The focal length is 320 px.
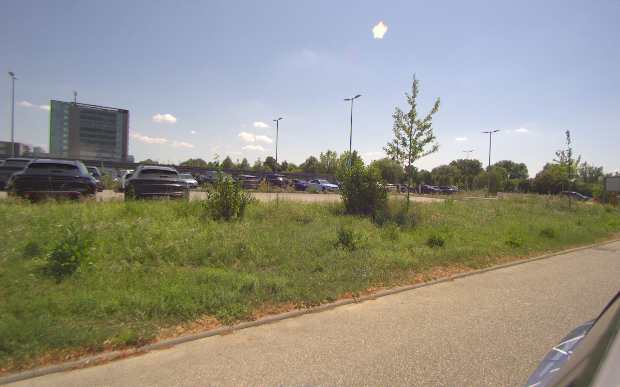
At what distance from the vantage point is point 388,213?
1044 centimetres

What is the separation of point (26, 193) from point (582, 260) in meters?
13.3

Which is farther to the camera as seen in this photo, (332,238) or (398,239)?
(398,239)

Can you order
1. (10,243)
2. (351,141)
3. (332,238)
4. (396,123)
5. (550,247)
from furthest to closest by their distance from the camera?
(351,141), (396,123), (550,247), (332,238), (10,243)

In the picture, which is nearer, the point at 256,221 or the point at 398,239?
the point at 398,239

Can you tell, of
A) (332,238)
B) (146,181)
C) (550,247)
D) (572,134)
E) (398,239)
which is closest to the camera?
(332,238)

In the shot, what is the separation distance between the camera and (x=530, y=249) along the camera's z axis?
7743 mm

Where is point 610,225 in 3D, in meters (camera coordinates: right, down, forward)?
(11.96, 1.34, 12.57)

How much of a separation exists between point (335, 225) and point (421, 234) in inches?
97.9

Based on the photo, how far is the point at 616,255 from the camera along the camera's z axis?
25.7ft

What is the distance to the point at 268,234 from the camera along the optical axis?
21.7 ft

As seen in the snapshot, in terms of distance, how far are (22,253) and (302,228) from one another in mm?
5142

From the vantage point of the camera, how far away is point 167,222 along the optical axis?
674cm

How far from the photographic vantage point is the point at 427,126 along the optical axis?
10.3 m

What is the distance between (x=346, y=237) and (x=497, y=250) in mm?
3706

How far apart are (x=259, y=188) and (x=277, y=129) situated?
21698 mm

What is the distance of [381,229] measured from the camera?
8.22 meters

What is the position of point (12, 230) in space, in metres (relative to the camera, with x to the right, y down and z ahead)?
(-4.68, 0.63, 5.12)

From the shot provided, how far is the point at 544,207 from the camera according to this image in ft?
56.8

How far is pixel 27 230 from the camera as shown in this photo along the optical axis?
5699 mm

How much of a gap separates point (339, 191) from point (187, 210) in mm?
5298

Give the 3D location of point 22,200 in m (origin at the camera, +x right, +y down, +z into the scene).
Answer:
(-7.10, 0.26, 8.03)
